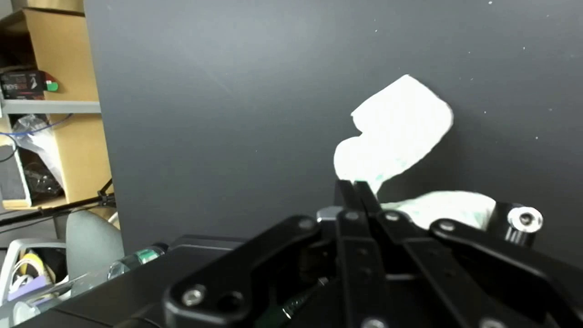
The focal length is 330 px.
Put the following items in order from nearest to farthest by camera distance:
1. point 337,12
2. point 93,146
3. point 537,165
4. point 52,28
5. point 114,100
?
point 537,165 → point 337,12 → point 114,100 → point 52,28 → point 93,146

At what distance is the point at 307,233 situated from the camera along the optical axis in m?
0.119

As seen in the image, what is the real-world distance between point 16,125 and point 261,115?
132.6 cm

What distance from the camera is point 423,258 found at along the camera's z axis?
0.096 metres

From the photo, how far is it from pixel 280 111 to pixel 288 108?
0.043 ft

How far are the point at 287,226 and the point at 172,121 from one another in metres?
0.524

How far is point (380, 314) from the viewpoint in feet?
0.236

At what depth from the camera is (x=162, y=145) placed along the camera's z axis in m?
0.609

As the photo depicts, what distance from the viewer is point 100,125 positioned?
4.411ft

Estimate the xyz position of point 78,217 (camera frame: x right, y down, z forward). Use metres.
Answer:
(-0.843, 0.201, 1.313)

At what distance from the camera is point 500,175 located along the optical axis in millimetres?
375

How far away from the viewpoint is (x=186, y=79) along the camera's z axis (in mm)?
557

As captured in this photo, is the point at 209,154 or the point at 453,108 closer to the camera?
the point at 453,108

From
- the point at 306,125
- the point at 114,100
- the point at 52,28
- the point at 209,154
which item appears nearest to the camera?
the point at 306,125

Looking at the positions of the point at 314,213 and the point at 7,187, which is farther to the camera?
the point at 7,187

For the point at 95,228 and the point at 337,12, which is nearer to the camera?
the point at 337,12

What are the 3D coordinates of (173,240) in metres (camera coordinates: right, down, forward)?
(-0.230, 0.143, 0.642)

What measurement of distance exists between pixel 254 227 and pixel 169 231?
0.200 m

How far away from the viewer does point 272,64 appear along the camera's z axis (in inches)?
18.94

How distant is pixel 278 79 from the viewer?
48.0 cm

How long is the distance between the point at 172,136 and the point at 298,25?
0.297m

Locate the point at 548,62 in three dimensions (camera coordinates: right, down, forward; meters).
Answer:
(0.259, -0.105, 0.340)

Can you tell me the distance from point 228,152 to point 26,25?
1.139 meters
